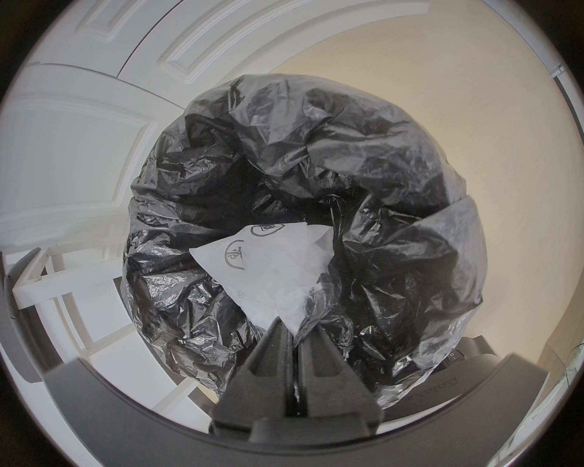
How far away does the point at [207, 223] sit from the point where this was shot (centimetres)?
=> approximately 12.2 centimetres
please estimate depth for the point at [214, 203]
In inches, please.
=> approximately 4.8 inches
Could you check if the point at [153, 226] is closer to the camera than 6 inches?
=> yes
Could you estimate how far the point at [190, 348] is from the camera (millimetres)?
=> approximately 105 millimetres
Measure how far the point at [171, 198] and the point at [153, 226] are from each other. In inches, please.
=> approximately 1.1 inches
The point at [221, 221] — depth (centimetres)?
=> approximately 13.0 centimetres
